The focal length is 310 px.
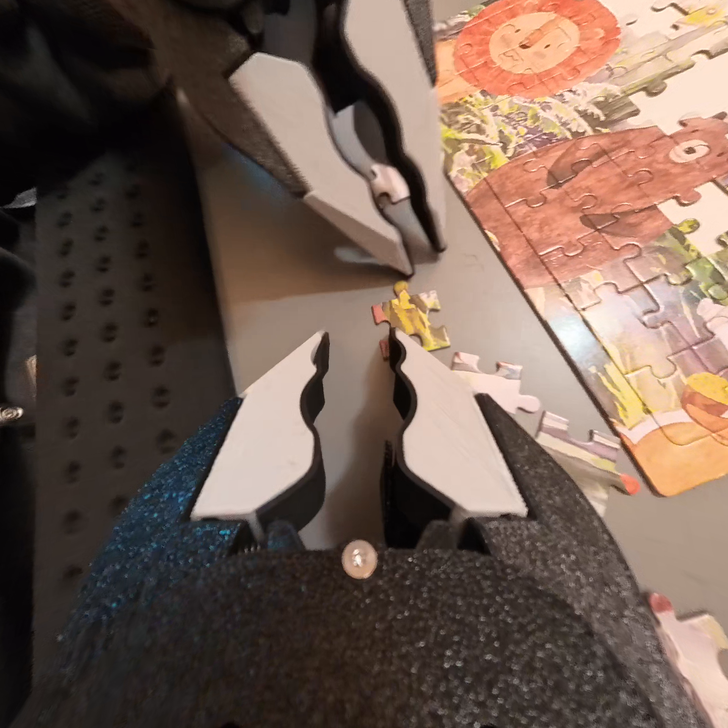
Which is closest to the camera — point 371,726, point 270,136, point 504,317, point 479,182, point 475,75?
point 371,726

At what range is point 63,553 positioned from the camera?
0.429ft

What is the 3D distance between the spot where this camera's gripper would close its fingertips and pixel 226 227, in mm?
116

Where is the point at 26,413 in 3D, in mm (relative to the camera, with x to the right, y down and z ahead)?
(-177, 26, 161)

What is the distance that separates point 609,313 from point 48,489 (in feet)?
0.90

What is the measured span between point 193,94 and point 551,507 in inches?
6.10

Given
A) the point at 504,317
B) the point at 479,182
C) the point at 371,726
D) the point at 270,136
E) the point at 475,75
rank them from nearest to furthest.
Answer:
the point at 371,726, the point at 270,136, the point at 504,317, the point at 479,182, the point at 475,75

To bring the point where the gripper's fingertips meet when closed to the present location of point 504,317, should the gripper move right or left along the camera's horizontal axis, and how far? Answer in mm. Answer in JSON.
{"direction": "right", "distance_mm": 71}

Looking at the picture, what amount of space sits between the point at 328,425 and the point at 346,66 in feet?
0.48

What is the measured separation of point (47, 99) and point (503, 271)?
27.5cm

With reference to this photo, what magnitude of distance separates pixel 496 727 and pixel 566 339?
0.15 m

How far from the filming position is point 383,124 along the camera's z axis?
132mm

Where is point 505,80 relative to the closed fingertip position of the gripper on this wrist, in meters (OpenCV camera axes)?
(0.088, -0.160, 0.037)

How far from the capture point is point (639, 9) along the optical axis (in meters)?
0.19

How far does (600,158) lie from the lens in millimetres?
167

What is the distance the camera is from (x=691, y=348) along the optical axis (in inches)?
5.38

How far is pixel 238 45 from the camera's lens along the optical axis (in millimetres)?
98

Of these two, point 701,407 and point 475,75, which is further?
point 475,75

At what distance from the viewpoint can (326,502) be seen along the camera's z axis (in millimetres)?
141

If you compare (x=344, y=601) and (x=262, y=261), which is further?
(x=262, y=261)

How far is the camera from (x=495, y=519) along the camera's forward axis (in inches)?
2.44

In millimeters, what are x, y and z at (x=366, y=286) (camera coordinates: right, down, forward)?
(1, -42, 167)

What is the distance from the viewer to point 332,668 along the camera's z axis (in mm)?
40

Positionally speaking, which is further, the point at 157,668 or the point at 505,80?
the point at 505,80

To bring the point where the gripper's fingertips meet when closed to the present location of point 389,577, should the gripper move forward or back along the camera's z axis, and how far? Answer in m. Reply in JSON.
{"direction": "back", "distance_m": 0.103}

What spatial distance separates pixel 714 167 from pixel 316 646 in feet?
0.85

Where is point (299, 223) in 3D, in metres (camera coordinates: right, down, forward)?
(-0.039, -0.084, 0.184)
